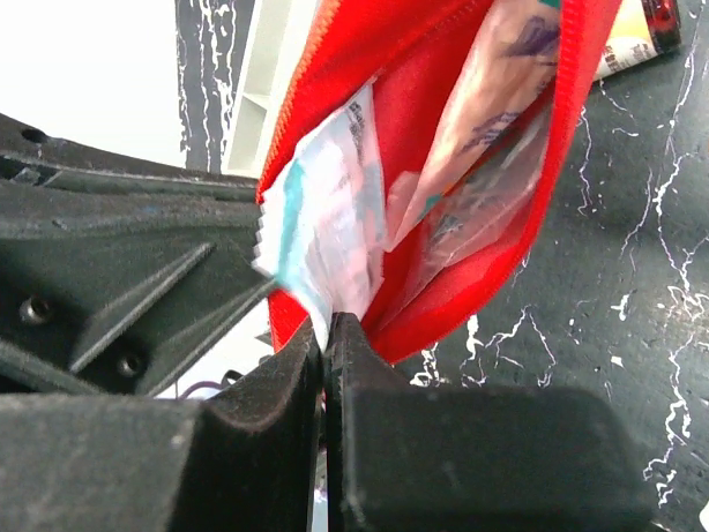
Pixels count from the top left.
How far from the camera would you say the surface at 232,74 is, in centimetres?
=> ~47.3 centimetres
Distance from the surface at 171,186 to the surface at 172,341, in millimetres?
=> ~48 millimetres
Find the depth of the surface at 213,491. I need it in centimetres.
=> ~4.0 centimetres
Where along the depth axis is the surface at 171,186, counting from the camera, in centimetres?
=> ~11.9 centimetres
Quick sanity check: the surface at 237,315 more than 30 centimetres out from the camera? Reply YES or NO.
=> NO
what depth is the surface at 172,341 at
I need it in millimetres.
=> ~137 millimetres
